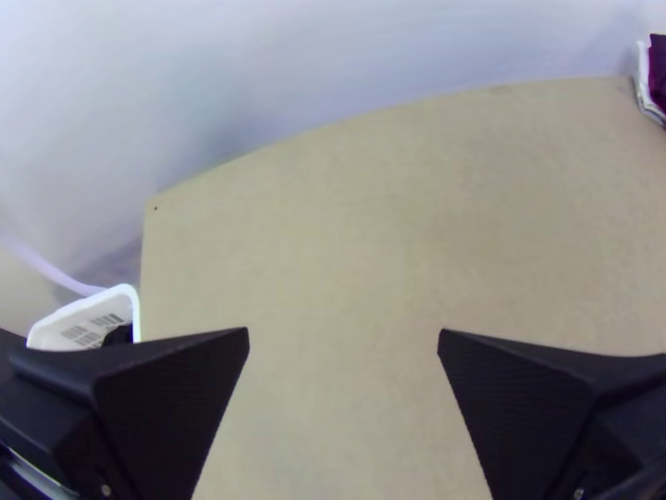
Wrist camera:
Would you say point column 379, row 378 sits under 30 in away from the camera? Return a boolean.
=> true
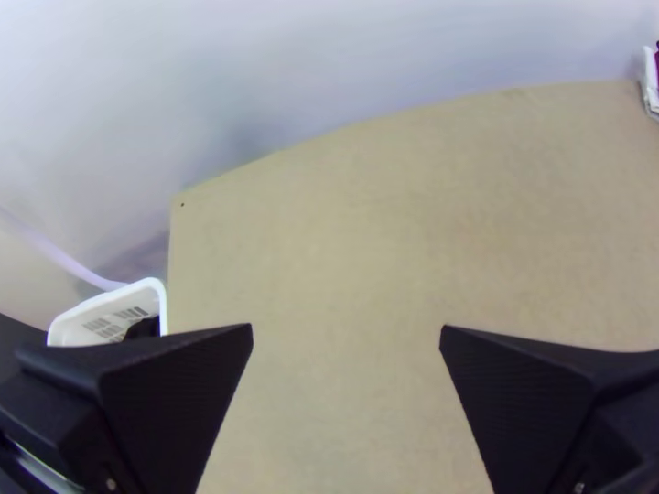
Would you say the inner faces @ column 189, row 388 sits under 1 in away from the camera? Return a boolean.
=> false
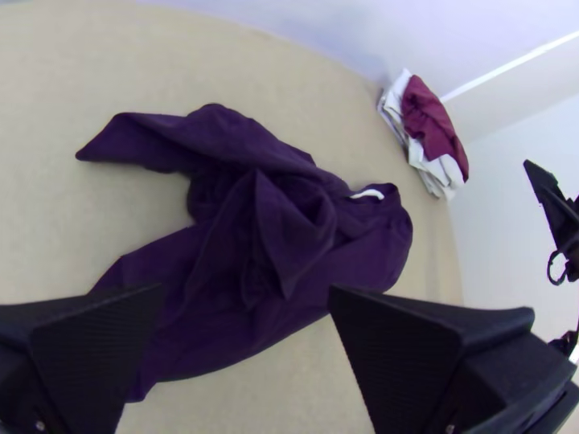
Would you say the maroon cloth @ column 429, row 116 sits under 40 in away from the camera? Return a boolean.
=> true
